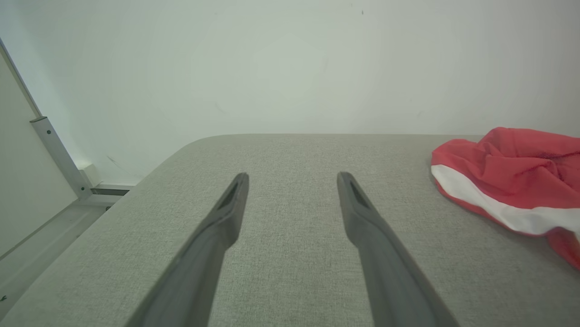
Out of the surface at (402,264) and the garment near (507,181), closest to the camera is the surface at (402,264).
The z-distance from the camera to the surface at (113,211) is 31.6 cm.
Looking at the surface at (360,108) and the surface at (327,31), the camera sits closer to the surface at (327,31).
